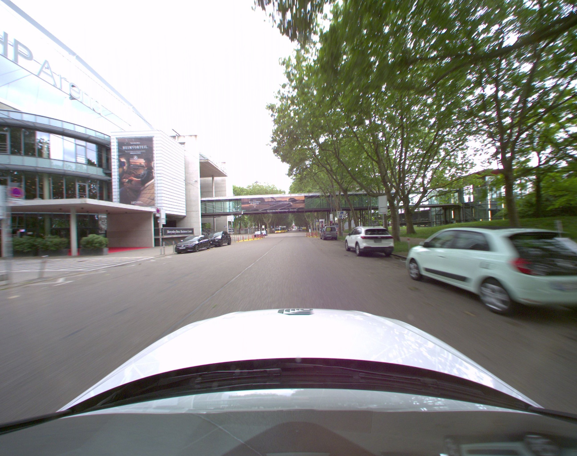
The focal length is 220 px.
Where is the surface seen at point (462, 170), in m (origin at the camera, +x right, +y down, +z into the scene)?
(21.20, -6.90, 26.88)

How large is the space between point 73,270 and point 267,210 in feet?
99.0

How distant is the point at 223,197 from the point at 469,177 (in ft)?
124

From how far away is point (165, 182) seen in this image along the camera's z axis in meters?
28.0

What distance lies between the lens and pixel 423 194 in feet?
85.9

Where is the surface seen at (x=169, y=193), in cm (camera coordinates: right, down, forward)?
(-1645, -439, 2886)

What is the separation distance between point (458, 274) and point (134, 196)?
32.8 meters

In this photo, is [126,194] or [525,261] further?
[126,194]

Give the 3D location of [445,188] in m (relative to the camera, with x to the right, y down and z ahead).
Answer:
(20.34, -4.96, 28.63)

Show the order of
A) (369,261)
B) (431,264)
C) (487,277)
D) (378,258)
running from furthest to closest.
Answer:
(378,258) → (369,261) → (431,264) → (487,277)

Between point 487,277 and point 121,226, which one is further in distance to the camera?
point 121,226

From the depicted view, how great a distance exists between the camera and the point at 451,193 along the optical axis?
29.2m

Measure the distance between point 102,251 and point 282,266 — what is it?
18420 millimetres

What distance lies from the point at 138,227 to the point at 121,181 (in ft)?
21.2

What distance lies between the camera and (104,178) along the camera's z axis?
27.1 m

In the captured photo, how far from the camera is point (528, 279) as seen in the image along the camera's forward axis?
3511 mm

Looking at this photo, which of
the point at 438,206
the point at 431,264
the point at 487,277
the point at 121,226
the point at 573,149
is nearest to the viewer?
the point at 487,277

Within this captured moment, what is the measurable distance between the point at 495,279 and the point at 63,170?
35367 millimetres

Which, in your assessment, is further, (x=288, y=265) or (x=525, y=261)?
(x=288, y=265)

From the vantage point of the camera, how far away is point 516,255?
368 centimetres

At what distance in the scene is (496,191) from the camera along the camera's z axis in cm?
1910

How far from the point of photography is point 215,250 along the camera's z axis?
61.6 ft

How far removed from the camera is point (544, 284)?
136 inches
